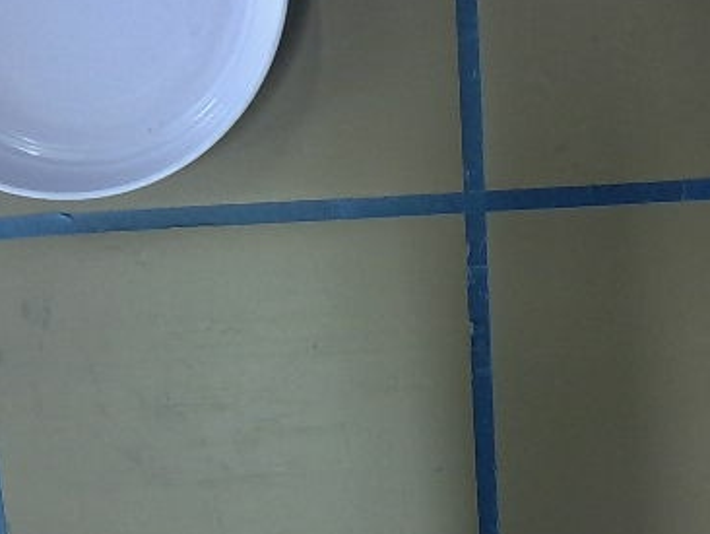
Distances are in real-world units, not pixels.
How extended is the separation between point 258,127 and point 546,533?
0.24 metres

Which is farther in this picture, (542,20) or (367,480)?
(367,480)

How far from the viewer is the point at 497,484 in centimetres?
43.5

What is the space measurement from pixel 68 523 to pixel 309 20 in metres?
0.27

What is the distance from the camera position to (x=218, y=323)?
1.425ft

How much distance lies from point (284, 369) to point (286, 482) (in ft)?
0.19

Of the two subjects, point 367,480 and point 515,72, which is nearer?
point 515,72

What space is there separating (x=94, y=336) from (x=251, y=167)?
111 mm

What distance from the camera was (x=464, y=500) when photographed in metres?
0.44

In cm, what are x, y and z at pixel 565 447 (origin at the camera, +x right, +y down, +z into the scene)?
(10.3, 8.8, 43.0)

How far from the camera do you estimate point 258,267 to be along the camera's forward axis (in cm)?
42.9

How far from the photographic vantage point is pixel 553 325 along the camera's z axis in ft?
1.39

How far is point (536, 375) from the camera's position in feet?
1.40

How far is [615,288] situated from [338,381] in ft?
0.46

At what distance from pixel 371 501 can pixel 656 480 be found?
0.462ft

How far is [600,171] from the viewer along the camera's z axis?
41.1 cm

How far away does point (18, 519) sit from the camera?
456 mm

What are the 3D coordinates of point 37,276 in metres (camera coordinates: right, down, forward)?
(-0.148, 0.005, 0.438)

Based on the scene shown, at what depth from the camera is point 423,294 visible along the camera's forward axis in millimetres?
425

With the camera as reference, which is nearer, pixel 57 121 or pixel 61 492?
pixel 57 121

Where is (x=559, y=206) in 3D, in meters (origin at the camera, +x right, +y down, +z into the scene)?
(0.096, -0.028, 0.414)
